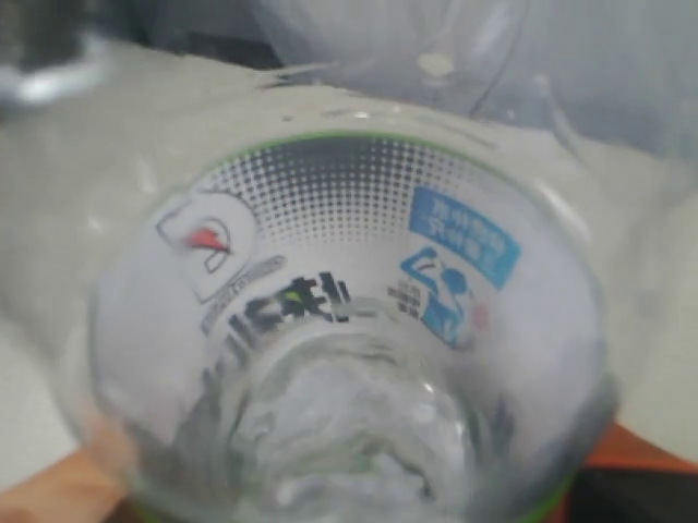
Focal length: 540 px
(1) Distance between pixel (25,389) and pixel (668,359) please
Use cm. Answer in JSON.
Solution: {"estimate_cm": 46.5}
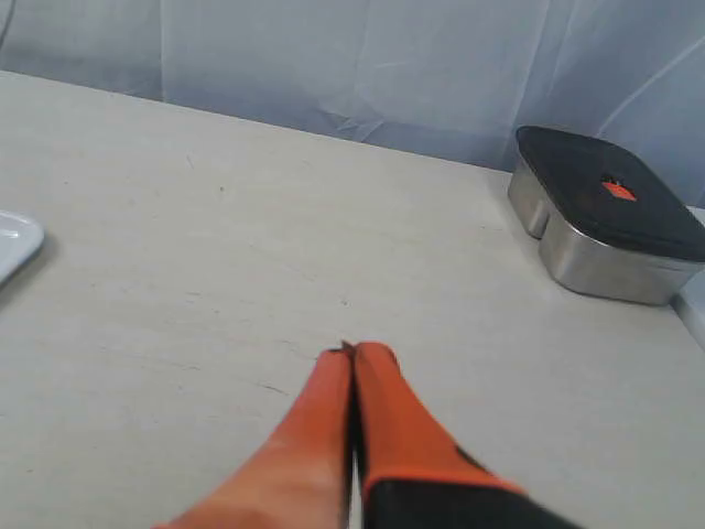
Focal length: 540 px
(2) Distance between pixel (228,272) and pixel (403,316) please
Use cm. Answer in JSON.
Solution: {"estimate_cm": 14.2}
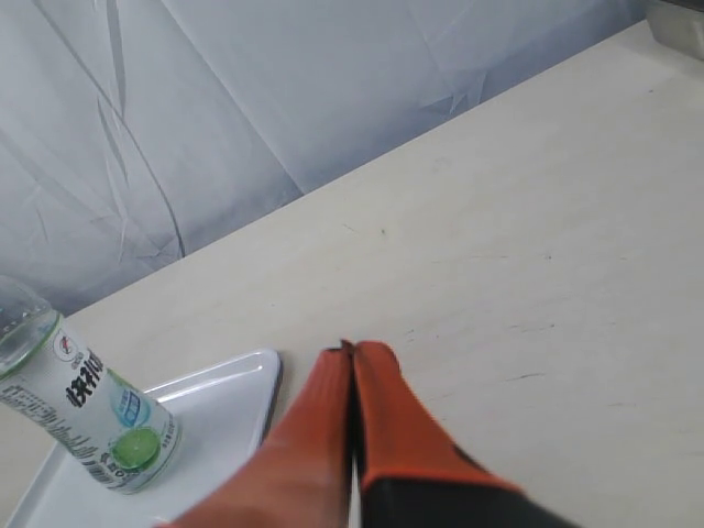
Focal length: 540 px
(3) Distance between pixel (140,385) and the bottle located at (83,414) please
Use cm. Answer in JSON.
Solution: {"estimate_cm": 17.0}
